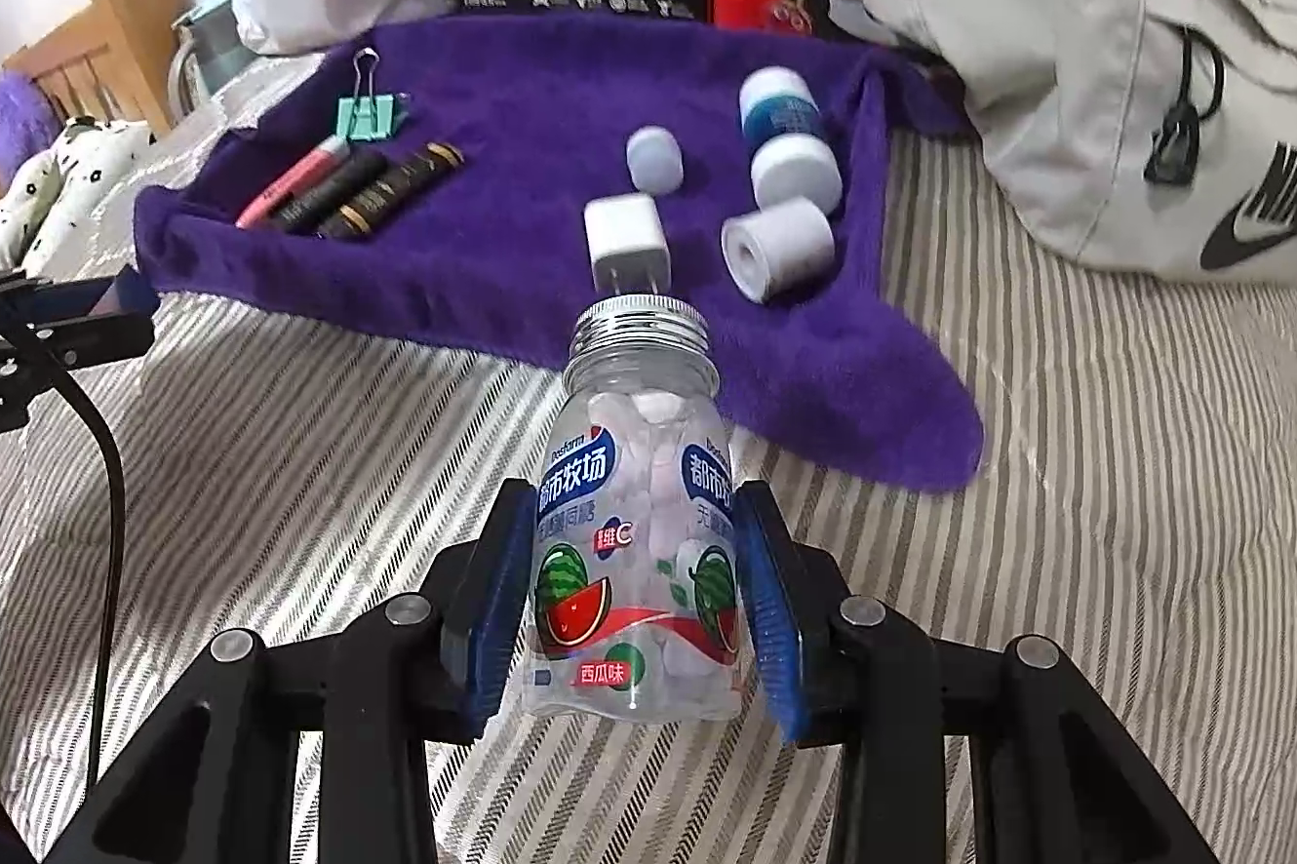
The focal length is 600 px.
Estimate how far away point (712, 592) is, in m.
0.086
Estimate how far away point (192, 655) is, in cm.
14.3
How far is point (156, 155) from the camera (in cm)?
36.8
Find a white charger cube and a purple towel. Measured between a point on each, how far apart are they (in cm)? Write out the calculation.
White charger cube: pixel (625, 236), depth ≈ 20.5 cm
Purple towel: pixel (485, 266), depth ≈ 19.0 cm
Difference across the image ≈ 4.7 cm
Depth difference = 20.5 - 19.0 = 1.5 cm
Total distance = √(difference across the image² + depth difference²) = √(4.7² + 1.5²) = 4.9 cm
